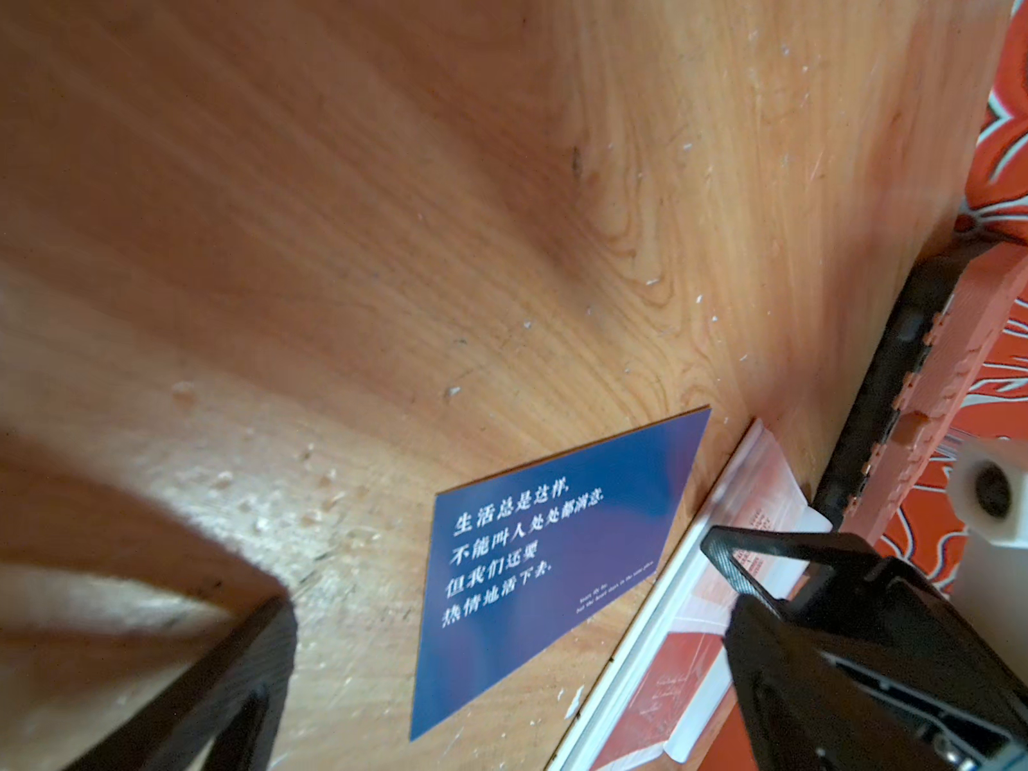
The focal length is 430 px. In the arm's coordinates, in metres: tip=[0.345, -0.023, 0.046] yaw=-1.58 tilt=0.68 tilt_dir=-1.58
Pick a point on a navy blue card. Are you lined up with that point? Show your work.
Navy blue card: pixel (550, 536)
Where the gripper would land if lowered straight down: (441, 536)
Gap right in the picture ≈ 0.041 m
Gap up in the picture ≈ -0.028 m
Picture right, in the arm's axes = (cos(yaw), sin(yaw)) = (cos(-1.58), sin(-1.58)) = (-0.009, -1.000)
Picture up, in the arm's axes = (-sin(yaw), cos(yaw)) = (1.000, -0.009)
Move = gap right × picture right + gap up × picture up = 0.041 × (-0.009, -1.000) + (-0.028) × (1.000, -0.009) = (-0.028, -0.041) m
Target = tip + move = (0.345, -0.023) + (-0.028, -0.041) = (0.317, -0.064) m
Distance to move = √((-0.028)² + (-0.041)²) = 0.050 m
Lined up (within 0.02 m)? 0.050 ≥ 0.02, so no
